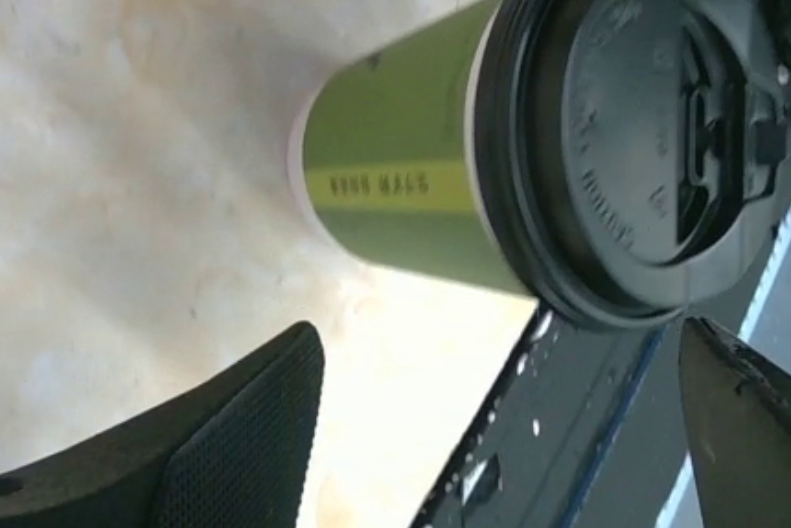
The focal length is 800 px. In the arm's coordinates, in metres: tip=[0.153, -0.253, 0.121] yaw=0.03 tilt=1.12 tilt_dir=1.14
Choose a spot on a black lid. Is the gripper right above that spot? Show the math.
Black lid: pixel (631, 120)
Where the gripper would land: (244, 321)
Offset right in the picture ≈ 0.029 m
Offset up in the picture ≈ 0.044 m
Picture right, in the arm's axes = (cos(yaw), sin(yaw)) = (cos(0.03), sin(0.03)) = (1.000, 0.030)
Picture up, in the arm's axes = (-sin(yaw), cos(yaw)) = (-0.030, 1.000)
Move = offset right × picture right + offset up × picture up = 0.029 × (1.000, 0.030) + 0.044 × (-0.030, 1.000) = (0.028, 0.045) m
New position = tip + move = (0.153, -0.253) + (0.028, 0.045) = (0.181, -0.208) m
Distance to move = √(0.028² + 0.045²) = 0.053 m
Lined up (within 0.02 m)? 0.053 ≥ 0.02, so no
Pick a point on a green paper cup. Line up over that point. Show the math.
Green paper cup: pixel (534, 157)
Where the gripper would land: (244, 321)
Offset right in the picture ≈ 0.006 m
Offset up in the picture ≈ 0.035 m
Picture right, in the arm's axes = (cos(yaw), sin(yaw)) = (cos(0.03), sin(0.03)) = (1.000, 0.030)
Picture up, in the arm's axes = (-sin(yaw), cos(yaw)) = (-0.030, 1.000)
Move = offset right × picture right + offset up × picture up = 0.006 × (1.000, 0.030) + 0.035 × (-0.030, 1.000) = (0.005, 0.035) m
New position = tip + move = (0.153, -0.253) + (0.005, 0.035) = (0.158, -0.218) m
Distance to move = √(0.005² + 0.035²) = 0.035 m
Lined up to begin with (within 0.02 m)? 0.035 ≥ 0.02, so no
